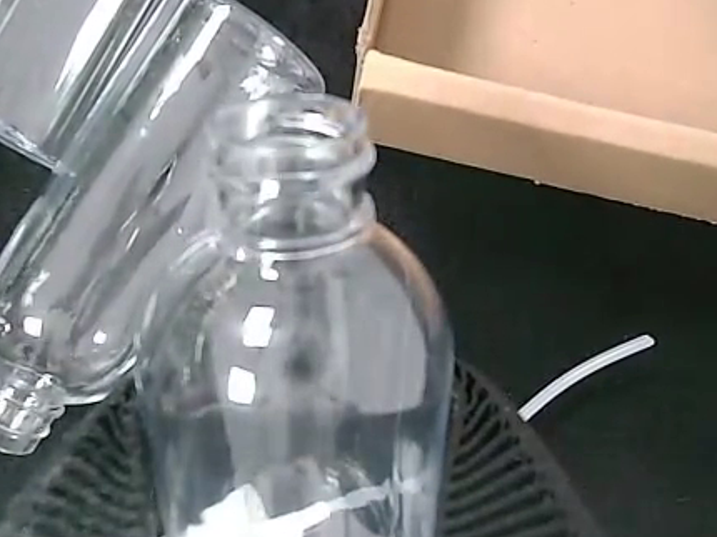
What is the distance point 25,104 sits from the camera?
186mm

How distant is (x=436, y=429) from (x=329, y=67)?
0.11m

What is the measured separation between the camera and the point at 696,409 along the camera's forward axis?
20.5 centimetres

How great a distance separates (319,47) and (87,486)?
134 millimetres

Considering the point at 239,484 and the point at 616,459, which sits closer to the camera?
the point at 239,484

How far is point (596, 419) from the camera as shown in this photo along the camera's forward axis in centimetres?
20.3

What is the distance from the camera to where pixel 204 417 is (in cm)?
10.8

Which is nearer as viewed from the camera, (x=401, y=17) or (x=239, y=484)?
(x=239, y=484)

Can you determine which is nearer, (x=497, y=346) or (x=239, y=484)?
(x=239, y=484)

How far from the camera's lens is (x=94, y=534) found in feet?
0.31

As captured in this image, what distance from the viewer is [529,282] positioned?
0.20 m

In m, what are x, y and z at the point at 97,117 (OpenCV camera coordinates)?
(-0.065, -0.037, 0.187)

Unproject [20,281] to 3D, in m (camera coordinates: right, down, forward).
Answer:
(-0.083, 0.003, 0.185)

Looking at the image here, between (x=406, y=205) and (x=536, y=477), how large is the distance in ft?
0.36

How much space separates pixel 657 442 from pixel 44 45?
18.8cm

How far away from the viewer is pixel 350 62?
200mm

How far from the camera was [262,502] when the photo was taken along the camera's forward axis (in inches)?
4.26

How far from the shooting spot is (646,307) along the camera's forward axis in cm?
20.5

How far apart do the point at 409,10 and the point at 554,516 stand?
0.14 metres

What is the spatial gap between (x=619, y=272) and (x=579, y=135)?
0.202 ft

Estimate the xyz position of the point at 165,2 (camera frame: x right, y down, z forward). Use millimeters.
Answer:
(-48, -66, 190)
